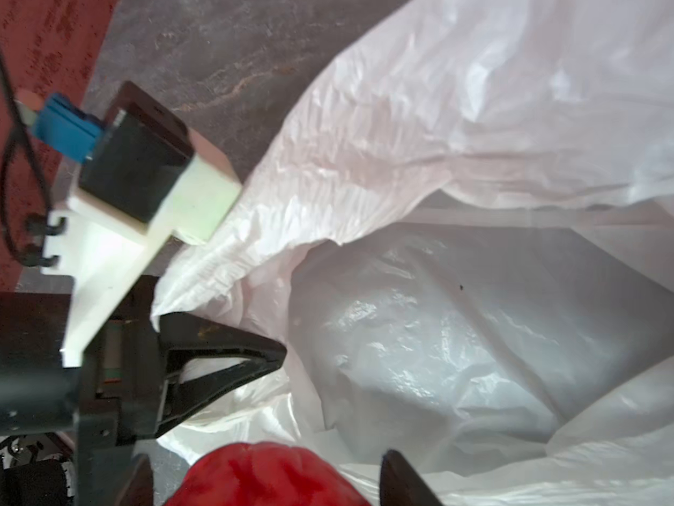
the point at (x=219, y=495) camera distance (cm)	6.9
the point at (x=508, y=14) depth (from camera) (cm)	10.4
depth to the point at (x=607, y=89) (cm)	11.1
